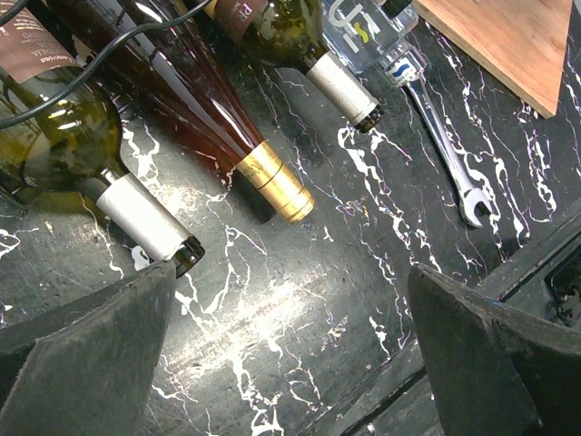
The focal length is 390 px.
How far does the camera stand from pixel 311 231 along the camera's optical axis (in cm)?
35.3

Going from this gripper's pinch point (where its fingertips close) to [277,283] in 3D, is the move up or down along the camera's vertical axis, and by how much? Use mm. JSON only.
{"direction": "down", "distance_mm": 36}

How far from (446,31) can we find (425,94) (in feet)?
0.319

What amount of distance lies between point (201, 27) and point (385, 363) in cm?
34.4

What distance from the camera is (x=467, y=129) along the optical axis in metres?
0.461

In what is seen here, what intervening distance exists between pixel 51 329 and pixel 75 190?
0.575ft

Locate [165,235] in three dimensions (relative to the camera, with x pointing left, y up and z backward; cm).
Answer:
(7.6, -1.1, -24.1)

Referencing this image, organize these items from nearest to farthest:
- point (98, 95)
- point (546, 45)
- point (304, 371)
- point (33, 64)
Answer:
point (33, 64) → point (98, 95) → point (304, 371) → point (546, 45)

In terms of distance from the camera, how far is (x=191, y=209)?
31.1 cm

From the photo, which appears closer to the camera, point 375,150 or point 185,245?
point 185,245

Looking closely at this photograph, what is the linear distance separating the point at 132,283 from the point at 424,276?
92 mm

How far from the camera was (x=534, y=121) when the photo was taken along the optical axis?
1.702ft

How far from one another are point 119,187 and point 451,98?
38.7cm

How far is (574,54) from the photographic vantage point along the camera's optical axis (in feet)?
1.925

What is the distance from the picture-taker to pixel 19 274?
0.844ft

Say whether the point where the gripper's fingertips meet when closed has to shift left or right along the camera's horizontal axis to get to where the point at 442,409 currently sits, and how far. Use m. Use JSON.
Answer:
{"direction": "right", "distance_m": 0.045}

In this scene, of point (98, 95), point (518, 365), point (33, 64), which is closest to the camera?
point (518, 365)

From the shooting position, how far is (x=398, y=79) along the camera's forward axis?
1.170 feet

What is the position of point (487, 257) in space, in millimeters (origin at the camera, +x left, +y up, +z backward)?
(-226, -45, -442)

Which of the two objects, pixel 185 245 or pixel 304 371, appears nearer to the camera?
pixel 185 245

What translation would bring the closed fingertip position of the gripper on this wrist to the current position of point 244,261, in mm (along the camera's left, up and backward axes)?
(37, -16, -173)

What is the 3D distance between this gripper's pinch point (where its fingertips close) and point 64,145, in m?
0.156

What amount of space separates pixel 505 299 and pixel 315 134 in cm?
29.7

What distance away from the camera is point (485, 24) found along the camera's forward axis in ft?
1.597

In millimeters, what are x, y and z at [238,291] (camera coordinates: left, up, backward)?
(42, -59, -316)

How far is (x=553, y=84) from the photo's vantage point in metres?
0.533

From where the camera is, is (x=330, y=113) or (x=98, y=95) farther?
(x=330, y=113)
